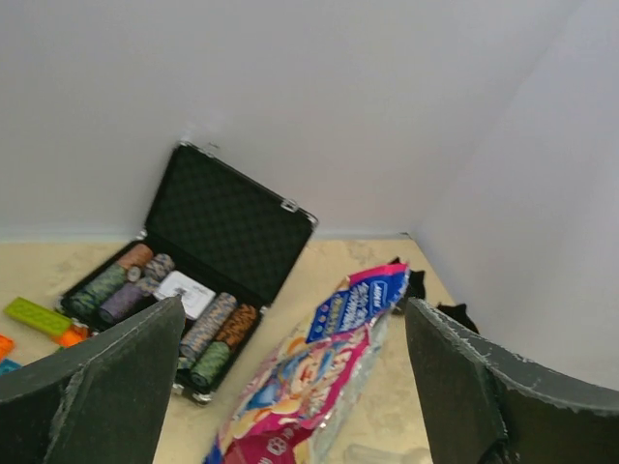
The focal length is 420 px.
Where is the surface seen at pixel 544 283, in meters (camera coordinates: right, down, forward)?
(0.513, 0.113, 0.894)

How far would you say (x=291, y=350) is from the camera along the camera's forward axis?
0.652m

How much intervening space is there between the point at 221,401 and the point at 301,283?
0.326 metres

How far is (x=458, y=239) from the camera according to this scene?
110.4cm

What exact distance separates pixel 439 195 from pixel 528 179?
0.260m

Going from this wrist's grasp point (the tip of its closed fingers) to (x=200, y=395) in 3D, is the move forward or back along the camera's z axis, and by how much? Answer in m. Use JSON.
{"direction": "forward", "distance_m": 0.500}

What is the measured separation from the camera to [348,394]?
1.913ft

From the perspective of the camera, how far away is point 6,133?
654 mm

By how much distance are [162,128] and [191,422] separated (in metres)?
0.495

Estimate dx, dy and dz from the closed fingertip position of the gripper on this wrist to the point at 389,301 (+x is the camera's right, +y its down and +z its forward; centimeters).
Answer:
(11.5, 6.9, 41.9)

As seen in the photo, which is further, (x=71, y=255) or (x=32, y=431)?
(x=71, y=255)

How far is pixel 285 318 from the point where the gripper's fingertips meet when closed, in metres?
0.724

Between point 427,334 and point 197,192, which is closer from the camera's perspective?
point 427,334

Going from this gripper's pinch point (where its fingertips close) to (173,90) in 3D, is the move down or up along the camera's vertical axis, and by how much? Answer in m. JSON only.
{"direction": "up", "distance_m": 0.261}

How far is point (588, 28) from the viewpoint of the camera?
819 millimetres

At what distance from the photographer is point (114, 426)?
9.5 cm

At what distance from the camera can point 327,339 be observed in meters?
0.598

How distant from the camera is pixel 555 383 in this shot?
3.18 inches

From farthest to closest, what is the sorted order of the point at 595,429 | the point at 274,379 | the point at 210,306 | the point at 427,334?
the point at 210,306 → the point at 274,379 → the point at 427,334 → the point at 595,429

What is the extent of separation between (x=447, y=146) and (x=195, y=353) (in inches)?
29.26

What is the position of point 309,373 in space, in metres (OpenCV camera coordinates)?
(0.001, 0.182, 0.531)

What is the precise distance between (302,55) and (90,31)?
1.074ft

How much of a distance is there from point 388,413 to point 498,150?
662mm

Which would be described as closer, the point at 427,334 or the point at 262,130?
the point at 427,334

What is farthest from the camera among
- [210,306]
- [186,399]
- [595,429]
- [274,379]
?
[210,306]

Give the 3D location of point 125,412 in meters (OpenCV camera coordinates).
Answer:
(-0.045, 0.044, 0.101)

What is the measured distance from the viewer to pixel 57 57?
0.601 metres
